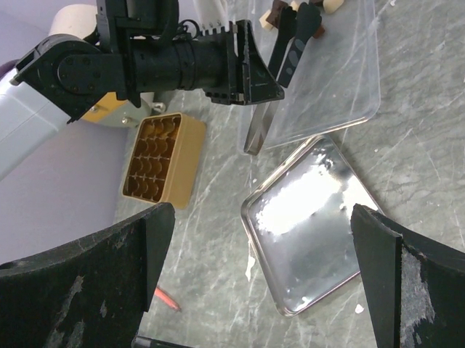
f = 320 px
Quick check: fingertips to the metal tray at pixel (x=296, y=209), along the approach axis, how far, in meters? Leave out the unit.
0.16
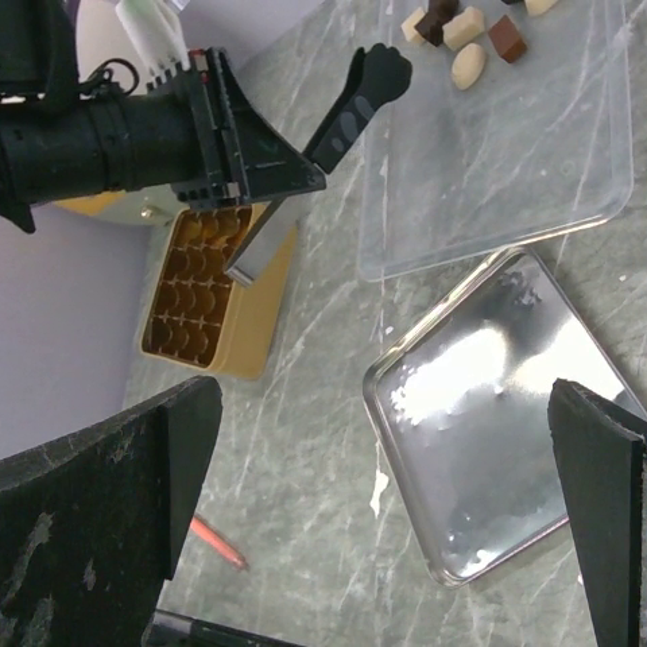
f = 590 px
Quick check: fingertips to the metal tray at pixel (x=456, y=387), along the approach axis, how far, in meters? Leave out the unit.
0.16
